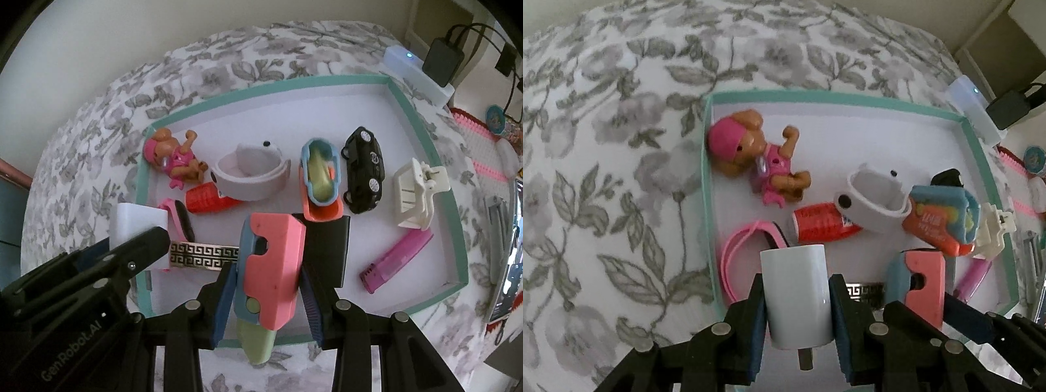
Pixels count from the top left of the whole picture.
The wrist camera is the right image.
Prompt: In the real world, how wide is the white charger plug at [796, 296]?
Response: ~0.026 metres

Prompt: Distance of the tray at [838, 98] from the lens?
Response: ~0.205 metres

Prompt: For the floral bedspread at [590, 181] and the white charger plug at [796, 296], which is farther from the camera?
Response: The floral bedspread

